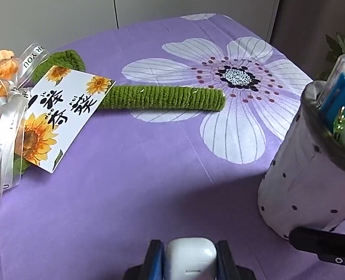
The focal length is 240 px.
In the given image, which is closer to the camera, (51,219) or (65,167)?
(51,219)

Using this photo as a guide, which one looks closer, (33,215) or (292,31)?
(33,215)

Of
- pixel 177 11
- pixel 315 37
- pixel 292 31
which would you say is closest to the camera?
pixel 177 11

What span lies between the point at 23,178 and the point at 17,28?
464mm

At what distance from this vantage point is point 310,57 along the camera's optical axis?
72.5cm

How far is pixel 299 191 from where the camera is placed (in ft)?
0.402

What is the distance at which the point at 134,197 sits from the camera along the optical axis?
0.187 metres

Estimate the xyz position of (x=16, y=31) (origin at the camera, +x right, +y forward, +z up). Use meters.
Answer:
(-0.376, 0.457, 0.283)

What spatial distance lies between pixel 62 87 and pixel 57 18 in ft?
1.300

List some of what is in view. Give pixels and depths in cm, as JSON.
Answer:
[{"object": "green stem", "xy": [164, 99], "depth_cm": 23.5}, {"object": "purple flowered tablecloth", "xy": [112, 185], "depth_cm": 19.4}, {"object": "grey dotted fabric pen holder", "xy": [314, 174], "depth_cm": 10.8}]

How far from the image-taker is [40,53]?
0.255 metres

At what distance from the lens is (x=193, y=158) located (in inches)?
8.27

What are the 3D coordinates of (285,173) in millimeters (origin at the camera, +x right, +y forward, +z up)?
(67, 133, -18)

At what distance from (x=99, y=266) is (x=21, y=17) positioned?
0.575m

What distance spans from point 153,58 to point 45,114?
0.163 meters

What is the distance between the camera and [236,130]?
9.09 inches

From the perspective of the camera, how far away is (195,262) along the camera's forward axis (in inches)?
3.87

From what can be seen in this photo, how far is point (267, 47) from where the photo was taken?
34.2cm
